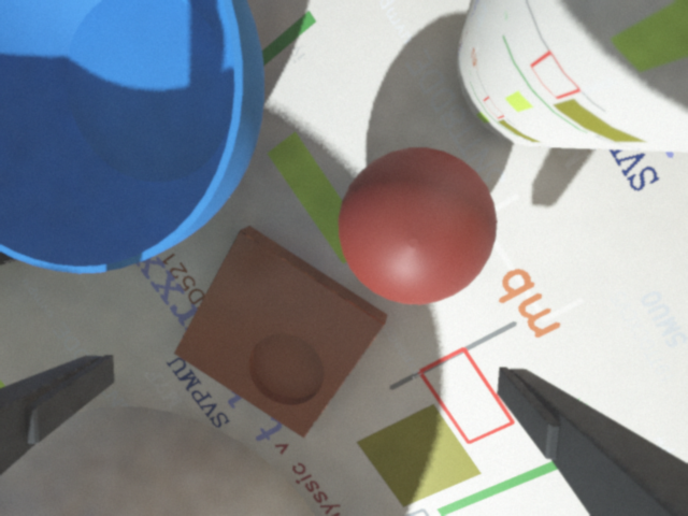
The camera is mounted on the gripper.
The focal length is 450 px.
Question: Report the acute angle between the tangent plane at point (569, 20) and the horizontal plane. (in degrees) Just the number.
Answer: 90

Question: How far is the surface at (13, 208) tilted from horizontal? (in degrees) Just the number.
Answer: 80

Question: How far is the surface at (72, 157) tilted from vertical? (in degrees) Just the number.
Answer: 49

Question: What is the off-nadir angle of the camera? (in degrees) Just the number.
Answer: 18

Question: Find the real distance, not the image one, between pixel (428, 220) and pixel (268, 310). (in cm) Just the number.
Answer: 7.8

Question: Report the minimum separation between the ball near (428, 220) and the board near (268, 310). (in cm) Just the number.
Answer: 1.6

